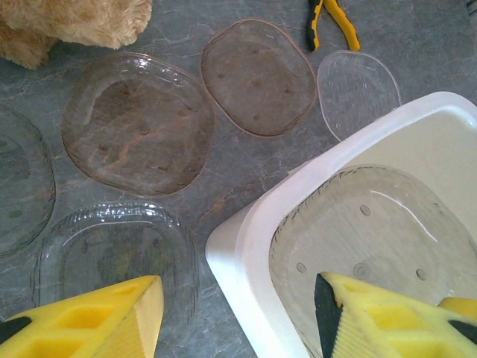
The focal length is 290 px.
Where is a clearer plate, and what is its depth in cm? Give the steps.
Position in the image: (138, 126)
Edges: (69, 99), (208, 149)
Apparent size = √((208 − 69)² + (149 − 99)²) = 148 px
Physical size ≈ 14.9 cm
Distance = focal length × physical size / apparent size = 290 × 14.9 / 148 = 29.2 cm
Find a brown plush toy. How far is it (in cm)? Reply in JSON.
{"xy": [32, 24], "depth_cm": 21.7}
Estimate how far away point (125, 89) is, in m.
0.312
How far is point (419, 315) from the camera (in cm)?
6.5
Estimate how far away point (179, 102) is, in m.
0.330
